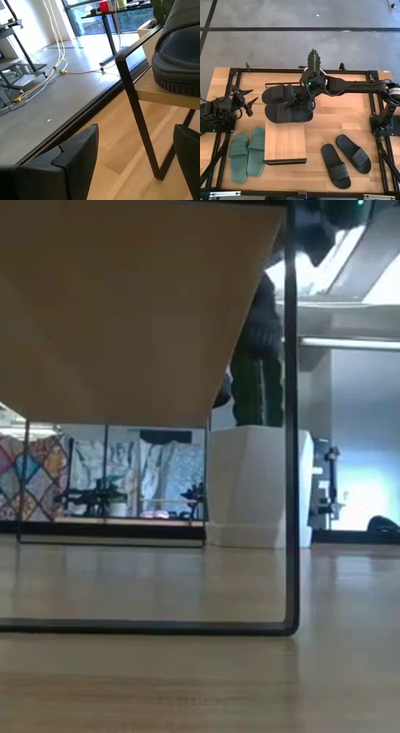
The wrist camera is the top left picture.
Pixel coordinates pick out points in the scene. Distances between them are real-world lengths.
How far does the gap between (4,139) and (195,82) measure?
2.257 metres

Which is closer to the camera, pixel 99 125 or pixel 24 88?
pixel 99 125

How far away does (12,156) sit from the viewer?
68.85 inches

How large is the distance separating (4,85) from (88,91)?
150.1 centimetres

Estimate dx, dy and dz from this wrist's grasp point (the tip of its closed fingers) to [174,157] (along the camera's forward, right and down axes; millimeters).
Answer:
(145, 86, 65)

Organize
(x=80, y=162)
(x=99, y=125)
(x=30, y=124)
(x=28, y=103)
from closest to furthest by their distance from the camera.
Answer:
(x=80, y=162), (x=99, y=125), (x=30, y=124), (x=28, y=103)

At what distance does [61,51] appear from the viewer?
13.625 ft

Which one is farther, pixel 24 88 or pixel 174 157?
pixel 24 88

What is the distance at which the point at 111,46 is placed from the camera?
3027 mm

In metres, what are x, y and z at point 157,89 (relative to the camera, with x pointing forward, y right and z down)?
(0.154, 0.051, -0.009)

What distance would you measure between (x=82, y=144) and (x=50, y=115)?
2.126 meters

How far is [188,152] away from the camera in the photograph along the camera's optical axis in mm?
79

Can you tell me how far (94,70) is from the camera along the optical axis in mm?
2743

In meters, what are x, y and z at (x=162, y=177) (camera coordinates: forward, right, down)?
(0.233, 0.084, 0.106)

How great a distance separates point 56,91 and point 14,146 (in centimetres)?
95.0

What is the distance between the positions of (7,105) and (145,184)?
9.025 feet

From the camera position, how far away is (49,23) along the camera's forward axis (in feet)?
14.984

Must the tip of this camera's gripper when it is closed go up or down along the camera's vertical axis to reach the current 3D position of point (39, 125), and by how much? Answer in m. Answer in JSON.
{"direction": "down", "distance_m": 0.260}

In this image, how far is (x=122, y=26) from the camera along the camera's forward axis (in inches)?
137.33

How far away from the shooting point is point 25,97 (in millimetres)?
2756

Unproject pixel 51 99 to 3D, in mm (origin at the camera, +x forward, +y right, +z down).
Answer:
(2448, -621, -11)

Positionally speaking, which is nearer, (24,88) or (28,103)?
(28,103)

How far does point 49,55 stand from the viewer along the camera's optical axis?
4.229 m

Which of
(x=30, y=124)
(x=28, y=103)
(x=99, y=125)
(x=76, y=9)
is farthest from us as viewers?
(x=76, y=9)

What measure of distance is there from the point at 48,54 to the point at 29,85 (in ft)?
4.691

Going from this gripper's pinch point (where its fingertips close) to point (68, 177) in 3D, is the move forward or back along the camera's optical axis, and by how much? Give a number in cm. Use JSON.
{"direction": "back", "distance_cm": 5.0}

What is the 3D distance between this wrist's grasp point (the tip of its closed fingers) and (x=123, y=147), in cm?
20.4
